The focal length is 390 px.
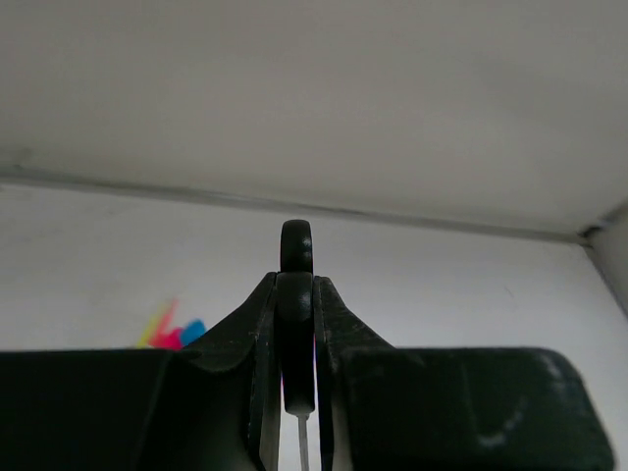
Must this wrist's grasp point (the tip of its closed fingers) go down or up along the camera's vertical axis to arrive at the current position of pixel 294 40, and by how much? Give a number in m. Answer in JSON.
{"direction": "up", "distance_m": 0.235}

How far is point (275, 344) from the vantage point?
3.95 inches

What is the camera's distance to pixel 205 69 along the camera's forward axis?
17.04 inches

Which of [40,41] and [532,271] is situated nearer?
[40,41]

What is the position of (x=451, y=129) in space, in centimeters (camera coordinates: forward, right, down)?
(54.6, 19.3, -16.0)

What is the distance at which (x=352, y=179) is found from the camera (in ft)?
2.006

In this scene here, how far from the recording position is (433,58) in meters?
0.452

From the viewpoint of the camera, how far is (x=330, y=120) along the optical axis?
0.512m

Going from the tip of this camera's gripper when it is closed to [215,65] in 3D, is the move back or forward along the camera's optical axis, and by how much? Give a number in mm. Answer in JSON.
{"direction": "forward", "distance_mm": 281}

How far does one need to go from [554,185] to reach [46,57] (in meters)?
0.775

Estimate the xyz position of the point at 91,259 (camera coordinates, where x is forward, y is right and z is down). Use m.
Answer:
(0.467, -0.276, 0.023)

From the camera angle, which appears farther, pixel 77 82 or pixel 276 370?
pixel 77 82

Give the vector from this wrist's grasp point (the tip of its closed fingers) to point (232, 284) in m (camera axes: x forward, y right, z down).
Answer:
(0.358, -0.106, 0.041)

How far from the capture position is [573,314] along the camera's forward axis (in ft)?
2.236

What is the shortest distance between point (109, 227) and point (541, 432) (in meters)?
0.552

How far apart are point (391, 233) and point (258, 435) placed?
59.8 centimetres

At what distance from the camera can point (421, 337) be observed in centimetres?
55.1

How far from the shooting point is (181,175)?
56.5 cm

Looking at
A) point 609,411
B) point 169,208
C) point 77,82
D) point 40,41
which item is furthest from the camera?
point 609,411

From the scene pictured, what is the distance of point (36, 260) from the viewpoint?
445 millimetres

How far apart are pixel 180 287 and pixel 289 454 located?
0.768 ft

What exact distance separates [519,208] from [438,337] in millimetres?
340

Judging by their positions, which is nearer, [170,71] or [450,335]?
[170,71]

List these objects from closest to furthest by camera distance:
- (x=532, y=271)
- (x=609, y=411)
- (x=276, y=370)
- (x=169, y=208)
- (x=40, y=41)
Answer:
(x=276, y=370), (x=40, y=41), (x=169, y=208), (x=609, y=411), (x=532, y=271)

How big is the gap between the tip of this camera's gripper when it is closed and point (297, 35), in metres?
0.355

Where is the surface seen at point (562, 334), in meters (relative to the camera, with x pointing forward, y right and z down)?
(0.645, 0.417, 0.158)

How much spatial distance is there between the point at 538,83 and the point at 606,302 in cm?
48.3
